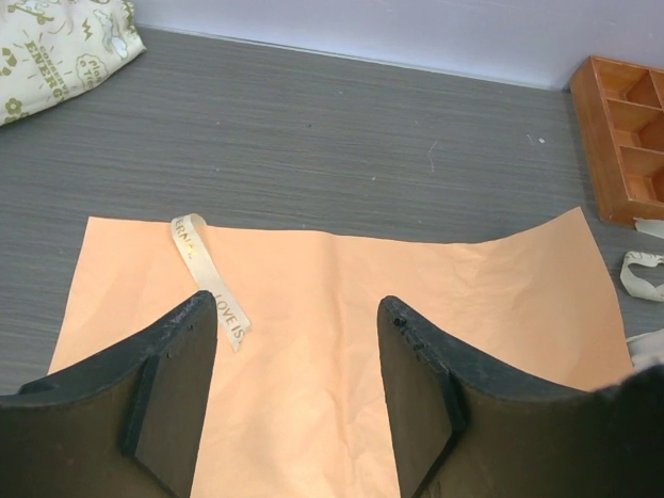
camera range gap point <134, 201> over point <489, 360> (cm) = 39.0
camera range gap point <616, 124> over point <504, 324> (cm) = 19.1
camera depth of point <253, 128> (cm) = 56.2
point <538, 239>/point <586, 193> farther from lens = point <586, 193>
